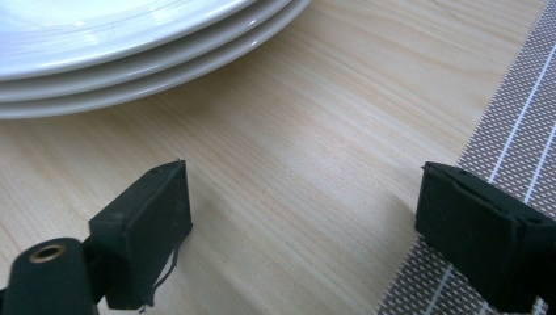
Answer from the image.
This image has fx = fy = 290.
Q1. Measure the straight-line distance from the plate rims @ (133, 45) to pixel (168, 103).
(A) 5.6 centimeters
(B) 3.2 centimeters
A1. (A) 5.6 centimeters

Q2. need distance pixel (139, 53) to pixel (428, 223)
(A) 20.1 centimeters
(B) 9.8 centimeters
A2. (B) 9.8 centimeters

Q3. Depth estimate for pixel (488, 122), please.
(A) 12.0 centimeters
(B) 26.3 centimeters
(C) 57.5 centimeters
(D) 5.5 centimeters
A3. (A) 12.0 centimeters

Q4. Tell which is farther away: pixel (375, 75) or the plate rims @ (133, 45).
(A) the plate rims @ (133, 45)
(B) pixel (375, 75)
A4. (B) pixel (375, 75)

